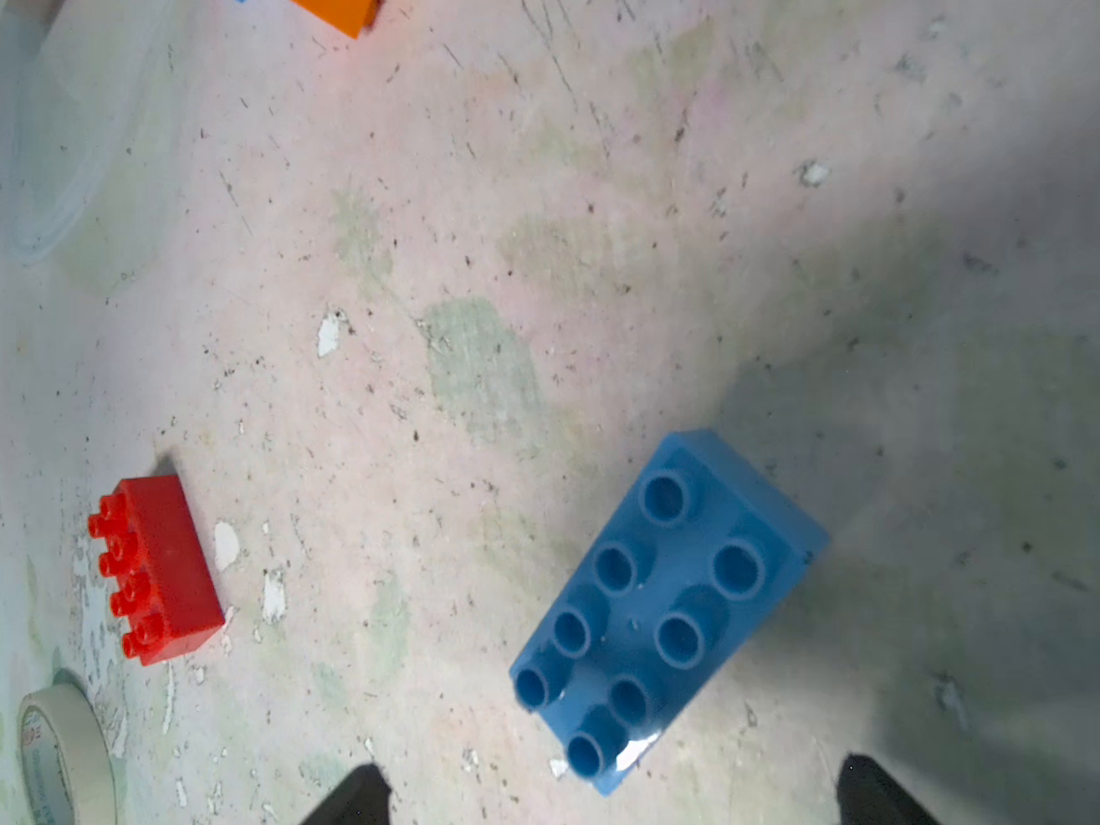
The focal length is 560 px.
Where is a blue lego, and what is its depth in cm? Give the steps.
Pixel: (705, 550)
Endpoints: (588, 553), (718, 668)
Size in the image = √((718 - 588)² + (668 - 553)²) = 174 px
Real size ≈ 2.9 cm
Depth = focal length · real size / size in the image = 560 · 2.9 / 174 = 9.3 cm
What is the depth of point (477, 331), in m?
0.145
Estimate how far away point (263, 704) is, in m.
0.214
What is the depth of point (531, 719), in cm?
14.6
